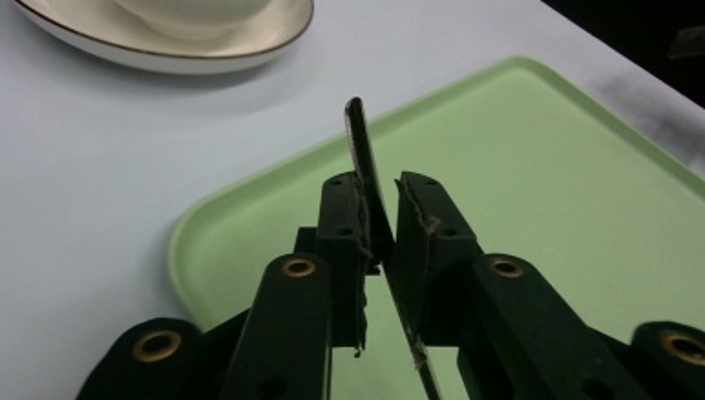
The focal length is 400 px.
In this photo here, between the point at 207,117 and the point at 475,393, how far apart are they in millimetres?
196

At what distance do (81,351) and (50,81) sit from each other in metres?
0.145

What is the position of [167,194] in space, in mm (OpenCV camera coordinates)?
(-86, -3, 181)

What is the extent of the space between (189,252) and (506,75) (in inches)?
12.55

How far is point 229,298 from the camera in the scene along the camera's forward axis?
157 millimetres

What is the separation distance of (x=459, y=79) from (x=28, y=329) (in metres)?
0.295

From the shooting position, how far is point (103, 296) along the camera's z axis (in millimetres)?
147

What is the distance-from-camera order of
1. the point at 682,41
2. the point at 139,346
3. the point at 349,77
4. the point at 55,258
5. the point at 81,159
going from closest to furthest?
the point at 139,346 → the point at 55,258 → the point at 81,159 → the point at 349,77 → the point at 682,41

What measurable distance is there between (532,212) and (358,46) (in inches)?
7.13

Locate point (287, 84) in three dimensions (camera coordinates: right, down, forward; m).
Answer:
(-0.043, -0.075, 0.258)

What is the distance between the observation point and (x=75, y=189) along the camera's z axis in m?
0.169

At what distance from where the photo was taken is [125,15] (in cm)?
23.3

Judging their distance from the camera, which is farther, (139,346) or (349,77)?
(349,77)

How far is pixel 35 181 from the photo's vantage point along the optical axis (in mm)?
164

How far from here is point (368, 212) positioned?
0.328 feet

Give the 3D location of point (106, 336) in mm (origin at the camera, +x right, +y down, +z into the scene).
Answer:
(-88, 49, 140)

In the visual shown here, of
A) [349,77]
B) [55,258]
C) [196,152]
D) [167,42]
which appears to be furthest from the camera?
[349,77]

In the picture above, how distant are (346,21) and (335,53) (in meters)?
0.056

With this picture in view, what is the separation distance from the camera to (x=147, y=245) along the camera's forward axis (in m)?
0.164

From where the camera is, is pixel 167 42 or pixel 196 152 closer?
pixel 196 152

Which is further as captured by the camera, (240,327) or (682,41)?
(682,41)

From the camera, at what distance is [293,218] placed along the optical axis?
0.627 feet

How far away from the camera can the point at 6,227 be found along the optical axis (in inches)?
5.91
